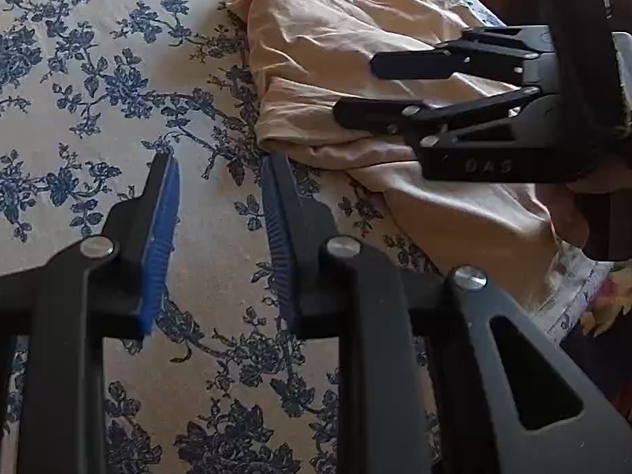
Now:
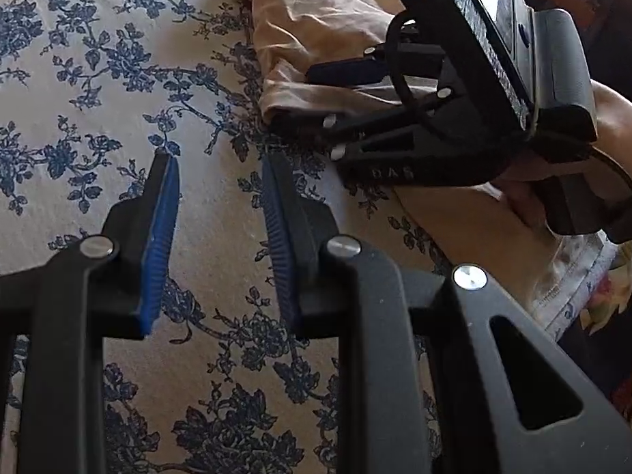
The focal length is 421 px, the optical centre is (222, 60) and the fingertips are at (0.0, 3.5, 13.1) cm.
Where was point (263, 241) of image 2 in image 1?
[260, 260]
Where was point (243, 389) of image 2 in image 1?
[241, 405]
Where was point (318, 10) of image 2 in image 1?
[312, 31]
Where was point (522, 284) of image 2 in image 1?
[518, 294]
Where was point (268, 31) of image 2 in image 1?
[263, 53]
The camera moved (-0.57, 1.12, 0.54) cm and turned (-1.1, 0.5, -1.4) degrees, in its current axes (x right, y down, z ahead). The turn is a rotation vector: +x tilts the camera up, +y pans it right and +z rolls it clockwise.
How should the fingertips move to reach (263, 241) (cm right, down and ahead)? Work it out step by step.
Match in image 1: (260, 260)
Lens distortion: large, but it mostly cancels out here
Corrected for the turn = (260, 260) rotated by (1.1, -0.5, 1.4) degrees = (251, 251)
Shift in x = 251 − 263 = -12 px
Pixels from centre = 251 − 222 = 29 px
Depth = (focal length × move right − pixels from centre × move ahead) ÷ shift = (421 × (-0.57) − 29 × 0.54) ÷ (-12) = (-239.97 − 15.66) ÷ (-12) = -255.63 ÷ (-12) = 21.3 cm
Right of the camera ≈ 2.2 cm
Down from the camera ≈ 9.8 cm
Offset = (right, down, depth) − fingertips = (2.2, 9.8, 21.3) − (0.0, 3.5, 13.1) = (2.2, 6.3, 8.2) cm
Between the fingers? no
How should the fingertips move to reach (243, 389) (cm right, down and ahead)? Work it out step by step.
Match in image 1: (241, 405)
Lens distortion: too large to triangulate
Estimated depth ≈ 14.6 cm
Right of the camera ≈ 0.9 cm
Down from the camera ≈ 14.8 cm
Offset = (right, down, depth) − fingertips = (0.9, 14.8, 14.6) − (0.0, 3.5, 13.1) = (0.9, 11.3, 1.5) cm
Between the fingers? no
